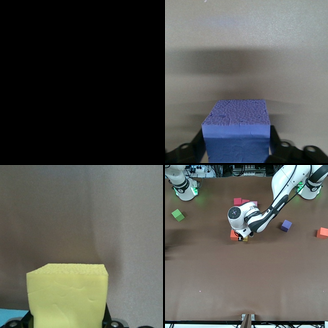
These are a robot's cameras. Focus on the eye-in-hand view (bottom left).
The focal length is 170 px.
Q: The surface at (103, 177) — depth? Answer in a sentence.
A: The range from the camera to the surface at (103, 177) is 17.7 cm.
Q: what is distance between the surface at (42, 327) and the yellow block at pixel (68, 305)
Answer in a sentence.
A: The direct distance between the surface at (42, 327) and the yellow block at pixel (68, 305) works out to 2.6 cm.
Q: Is the yellow block at pixel (68, 305) more remote from the camera than the surface at (26, 220)? Return a boolean.
A: false
Q: From where this photo was taken, how far away is the surface at (138, 238)? Answer in a sentence.
A: The surface at (138, 238) has a depth from the camera of 17.7 cm.
Q: How far is the surface at (42, 327) from where the picture was taken? Answer in a sentence.
A: The distance between the camera and the surface at (42, 327) comes out to 12.1 cm.
Q: I'd like the distance from the camera to the surface at (144, 319). Answer in a sentence.
A: The image puts the surface at (144, 319) at a depth of 18.2 cm.
Q: what depth is the surface at (106, 184) at
Answer in a sentence.
A: From the lens, the surface at (106, 184) is about 17.7 cm away.
